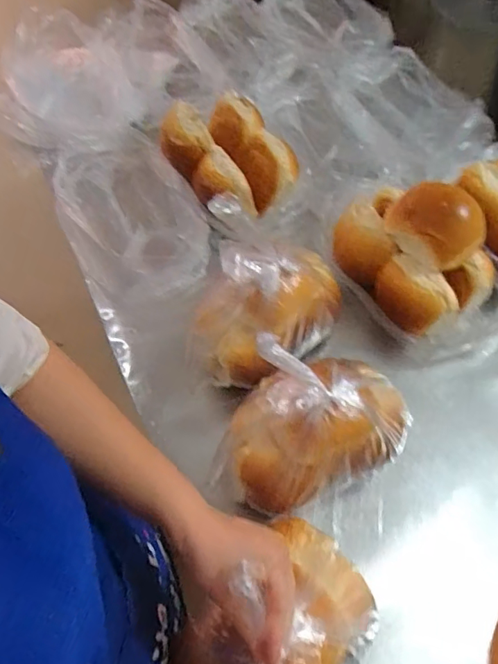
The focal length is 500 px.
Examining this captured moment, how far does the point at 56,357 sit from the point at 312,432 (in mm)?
275

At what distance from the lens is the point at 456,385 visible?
76.7 centimetres

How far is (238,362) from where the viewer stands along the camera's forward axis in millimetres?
659

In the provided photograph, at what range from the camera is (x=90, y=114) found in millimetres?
987

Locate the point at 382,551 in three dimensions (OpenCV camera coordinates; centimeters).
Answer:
(17.4, 28.6, 65.3)

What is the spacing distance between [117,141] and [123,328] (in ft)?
1.248

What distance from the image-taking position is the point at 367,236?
2.513 ft

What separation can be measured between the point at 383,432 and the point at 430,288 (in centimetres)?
24.1

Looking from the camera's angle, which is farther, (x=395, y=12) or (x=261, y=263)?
(x=395, y=12)

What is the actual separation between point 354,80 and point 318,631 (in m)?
1.019

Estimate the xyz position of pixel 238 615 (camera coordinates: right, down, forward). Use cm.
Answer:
(-0.8, 22.5, 39.9)

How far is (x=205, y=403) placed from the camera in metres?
0.725

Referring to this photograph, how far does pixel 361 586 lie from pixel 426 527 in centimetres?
19.2

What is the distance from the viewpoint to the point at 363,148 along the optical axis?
87.3cm

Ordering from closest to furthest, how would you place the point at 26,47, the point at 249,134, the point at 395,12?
the point at 249,134 → the point at 26,47 → the point at 395,12

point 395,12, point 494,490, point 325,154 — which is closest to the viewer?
point 494,490

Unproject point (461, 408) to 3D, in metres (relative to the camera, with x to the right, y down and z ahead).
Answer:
(0.319, 0.115, 0.753)

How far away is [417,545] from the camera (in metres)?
0.656

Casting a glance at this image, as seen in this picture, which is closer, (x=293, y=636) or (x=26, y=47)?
(x=293, y=636)

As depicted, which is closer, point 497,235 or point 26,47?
point 497,235

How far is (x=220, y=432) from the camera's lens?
74.5cm

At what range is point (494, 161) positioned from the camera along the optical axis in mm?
883

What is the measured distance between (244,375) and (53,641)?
0.440 m
